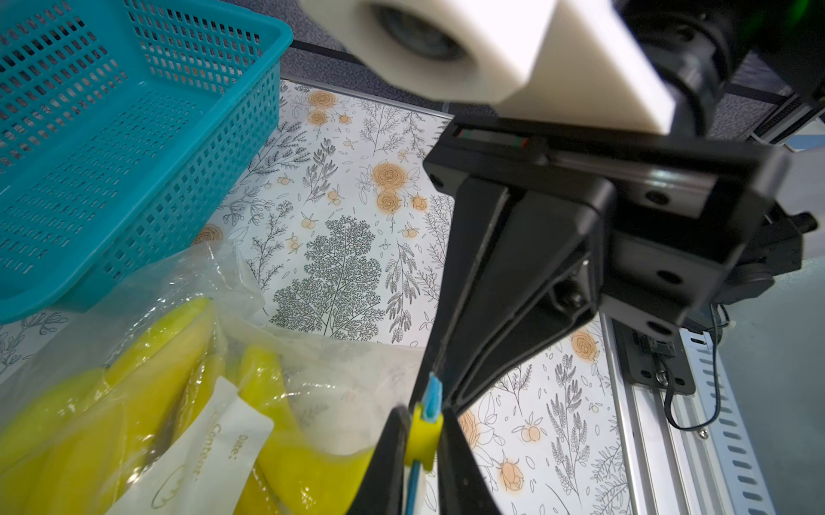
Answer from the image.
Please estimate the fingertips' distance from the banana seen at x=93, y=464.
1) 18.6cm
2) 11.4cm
1

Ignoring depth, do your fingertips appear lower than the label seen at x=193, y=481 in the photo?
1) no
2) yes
1

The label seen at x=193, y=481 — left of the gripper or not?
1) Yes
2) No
1

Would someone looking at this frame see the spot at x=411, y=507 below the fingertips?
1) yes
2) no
1

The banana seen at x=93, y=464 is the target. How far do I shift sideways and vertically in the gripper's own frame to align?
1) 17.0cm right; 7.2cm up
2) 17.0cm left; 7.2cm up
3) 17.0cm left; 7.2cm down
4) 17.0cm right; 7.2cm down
3

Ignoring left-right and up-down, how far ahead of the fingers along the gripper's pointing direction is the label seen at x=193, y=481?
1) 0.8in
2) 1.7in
1

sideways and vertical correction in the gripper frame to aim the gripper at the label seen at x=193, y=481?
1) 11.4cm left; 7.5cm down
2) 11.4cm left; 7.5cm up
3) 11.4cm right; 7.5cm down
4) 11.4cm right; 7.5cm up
1

